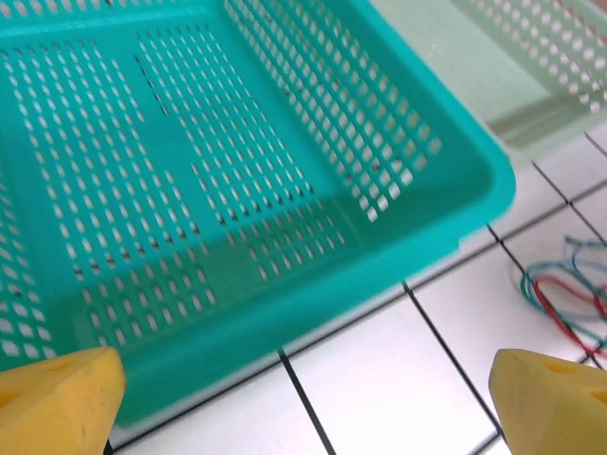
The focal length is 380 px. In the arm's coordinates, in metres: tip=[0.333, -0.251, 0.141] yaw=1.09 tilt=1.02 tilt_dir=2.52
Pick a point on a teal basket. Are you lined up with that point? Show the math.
Teal basket: pixel (285, 314)
Where the gripper would land if it went straight down: (250, 414)
Error right in the image: about -0.001 m
Error up in the image: about 0.022 m
Image right, in the arm's axes = (cos(yaw), sin(yaw)) = (cos(1.09), sin(1.09)) = (0.462, 0.887)
Image up, in the arm's axes = (-sin(yaw), cos(yaw)) = (-0.887, 0.462)
Move = error right * image right + error up * image up = -0.001 * (0.462, 0.887) + 0.022 * (-0.887, 0.462) = (-0.020, 0.009) m
New position = tip + move = (0.333, -0.251) + (-0.020, 0.009) = (0.313, -0.242) m
Length of the move = sqrt((-0.020)^2 + 0.009^2) = 0.022 m
Lined up (within 0.02 m)? 0.022 >= 0.02, so no
